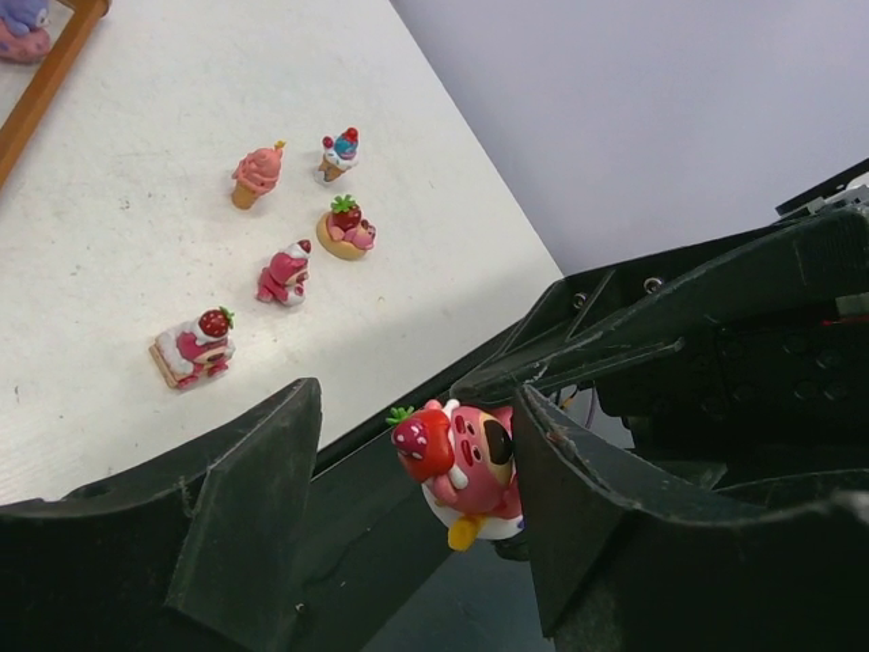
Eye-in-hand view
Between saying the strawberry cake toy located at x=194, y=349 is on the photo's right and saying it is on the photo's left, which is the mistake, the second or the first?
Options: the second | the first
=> the first
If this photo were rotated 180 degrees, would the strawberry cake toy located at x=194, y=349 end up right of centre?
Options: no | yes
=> yes
